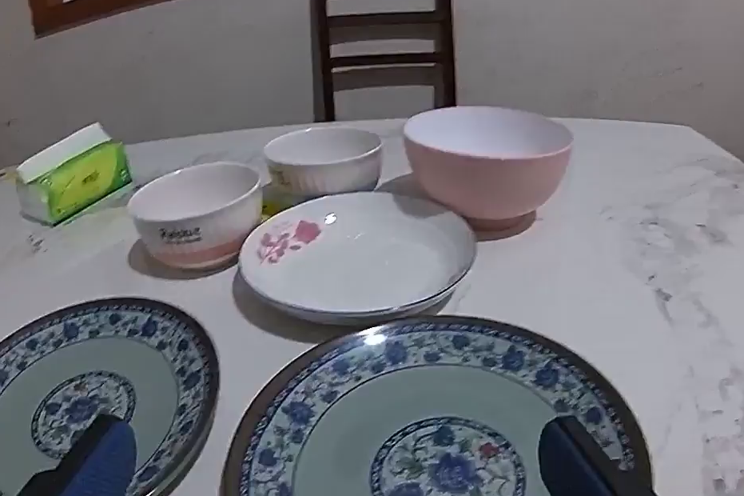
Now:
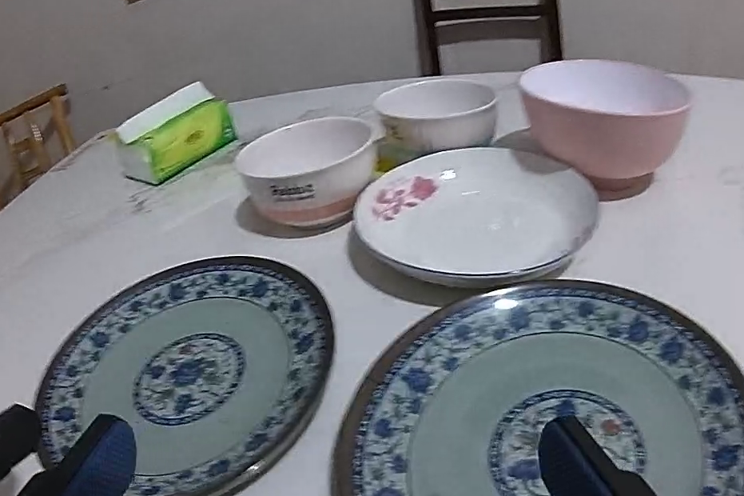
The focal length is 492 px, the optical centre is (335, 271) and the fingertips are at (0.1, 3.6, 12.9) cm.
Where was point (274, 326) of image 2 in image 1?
[162, 364]
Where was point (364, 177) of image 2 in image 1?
[250, 221]
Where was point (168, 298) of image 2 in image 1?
[62, 337]
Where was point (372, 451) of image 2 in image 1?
[258, 479]
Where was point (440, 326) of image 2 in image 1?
[320, 362]
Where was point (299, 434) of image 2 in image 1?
[187, 465]
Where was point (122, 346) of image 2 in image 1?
[20, 383]
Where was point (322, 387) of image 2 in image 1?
[208, 421]
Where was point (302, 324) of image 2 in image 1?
[189, 362]
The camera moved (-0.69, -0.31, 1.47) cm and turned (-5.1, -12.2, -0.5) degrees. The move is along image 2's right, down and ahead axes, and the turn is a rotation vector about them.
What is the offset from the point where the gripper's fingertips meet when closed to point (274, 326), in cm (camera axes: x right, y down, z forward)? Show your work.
Same point in image 1: (162, 364)
Lens distortion: too large to triangulate
Depth by eye ≈ 29.7 cm
Right of the camera = (x - centre x) * depth / focal length = (274 - 335) * 29.7 / 492 = -3.7 cm
Down from the camera = (y - centre y) * depth / focal length = (326 - 271) * 29.7 / 492 = 3.3 cm
Offset = (right, down, depth) - fingertips = (-3.7, 3.3, 29.7) - (0.1, 3.6, 12.9) = (-3.8, -0.3, 16.8) cm
Would the fingertips close on that exact spot? no
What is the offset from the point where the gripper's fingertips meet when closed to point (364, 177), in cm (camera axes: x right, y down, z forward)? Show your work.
Same point in image 1: (250, 221)
Lens distortion: small
Corrected for the turn = (250, 221) rotated by (5.1, 12.2, 0.5) degrees = (356, 177)
Disparity in x = 356 - 364 = -8 px, too small to triangulate
Depth by eye ≈ 36.6 cm
Right of the camera = (x - centre x) * depth / focal length = (364 - 335) * 36.6 / 492 = 2.2 cm
Down from the camera = (y - centre y) * depth / focal length = (177 - 271) * 36.6 / 492 = -7.0 cm
Offset = (right, down, depth) - fingertips = (2.2, -7.0, 36.6) - (0.1, 3.6, 12.9) = (2.1, -10.6, 23.7) cm
Would the fingertips close on that exact spot? no
